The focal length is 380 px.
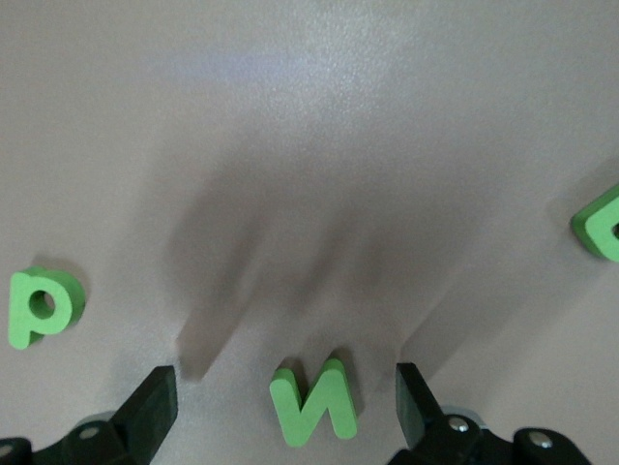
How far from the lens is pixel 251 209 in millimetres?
137

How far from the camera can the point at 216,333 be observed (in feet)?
0.486

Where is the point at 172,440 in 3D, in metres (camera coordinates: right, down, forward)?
(-0.060, 0.089, 0.160)

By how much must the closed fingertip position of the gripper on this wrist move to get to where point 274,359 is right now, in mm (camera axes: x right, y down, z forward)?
(-4, -9, -14)

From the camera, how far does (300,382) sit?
0.497 ft

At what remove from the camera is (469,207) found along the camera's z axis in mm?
134

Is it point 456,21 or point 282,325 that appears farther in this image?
point 282,325

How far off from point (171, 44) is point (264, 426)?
151 millimetres

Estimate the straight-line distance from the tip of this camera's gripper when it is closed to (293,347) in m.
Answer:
0.022

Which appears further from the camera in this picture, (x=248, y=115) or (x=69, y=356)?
(x=69, y=356)

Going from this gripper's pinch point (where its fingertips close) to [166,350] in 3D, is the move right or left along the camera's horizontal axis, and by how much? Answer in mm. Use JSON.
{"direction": "left", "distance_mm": 48}

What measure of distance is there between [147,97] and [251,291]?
0.259 feet

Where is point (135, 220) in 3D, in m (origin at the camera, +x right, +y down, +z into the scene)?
(-0.066, -0.005, 0.140)

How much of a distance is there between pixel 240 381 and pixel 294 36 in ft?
0.431

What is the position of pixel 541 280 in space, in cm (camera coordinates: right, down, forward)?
(8.6, 1.7, 13.8)

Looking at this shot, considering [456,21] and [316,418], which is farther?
[316,418]

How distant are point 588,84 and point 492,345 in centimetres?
9.8

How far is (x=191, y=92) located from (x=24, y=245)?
89mm

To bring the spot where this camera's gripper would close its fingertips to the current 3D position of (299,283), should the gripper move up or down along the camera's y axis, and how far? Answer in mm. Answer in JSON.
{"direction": "up", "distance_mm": 41}

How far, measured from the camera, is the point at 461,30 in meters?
0.122

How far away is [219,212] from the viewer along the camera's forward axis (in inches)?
5.42

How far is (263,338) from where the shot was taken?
0.485ft

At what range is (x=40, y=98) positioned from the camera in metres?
0.131

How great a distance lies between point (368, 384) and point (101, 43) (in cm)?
15.9

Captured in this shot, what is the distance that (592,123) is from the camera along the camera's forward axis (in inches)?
4.96
